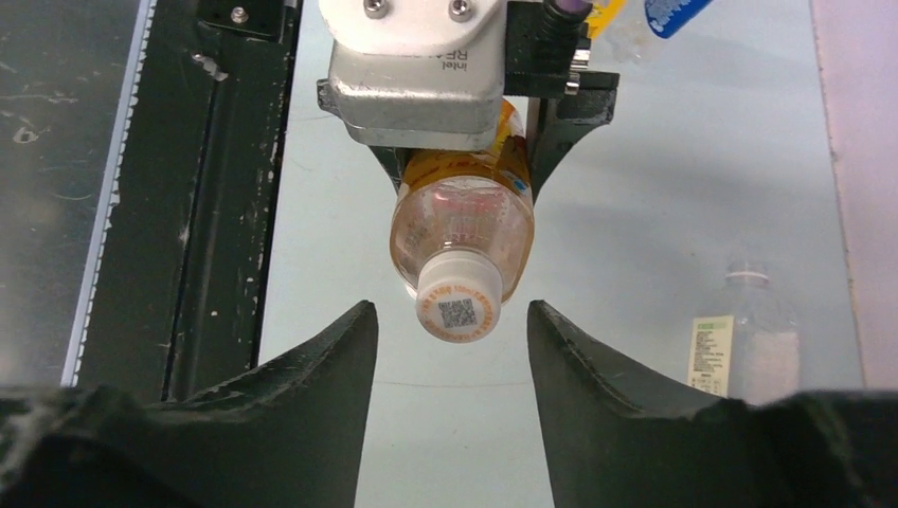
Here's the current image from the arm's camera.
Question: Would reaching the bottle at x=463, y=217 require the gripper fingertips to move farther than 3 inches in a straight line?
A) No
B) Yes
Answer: A

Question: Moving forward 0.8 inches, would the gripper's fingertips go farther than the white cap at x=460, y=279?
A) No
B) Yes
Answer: B

